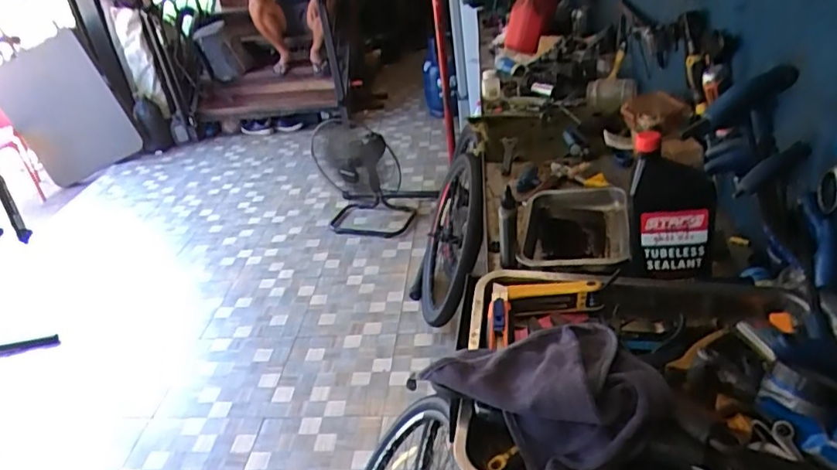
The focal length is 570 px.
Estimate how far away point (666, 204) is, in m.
0.74
